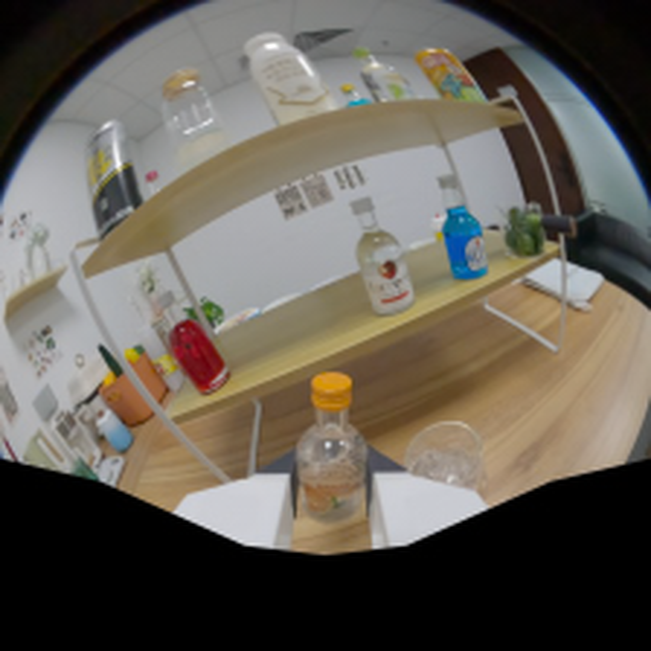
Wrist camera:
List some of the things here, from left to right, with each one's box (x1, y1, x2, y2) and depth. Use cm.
1. wooden two-tier shelf: [78, 99, 558, 439], 24.2 cm
2. white bottle: [140, 323, 183, 392], 63.6 cm
3. red liquor bottle: [166, 305, 230, 395], 19.8 cm
4. green potted plant: [183, 296, 224, 328], 132.0 cm
5. clear liquor bottle: [352, 198, 416, 317], 18.9 cm
6. clear drinking glass: [404, 421, 485, 491], 19.5 cm
7. white bottle: [430, 212, 448, 241], 61.1 cm
8. clear liquor bottle: [439, 174, 488, 279], 18.9 cm
9. green potted plant: [503, 203, 546, 259], 18.6 cm

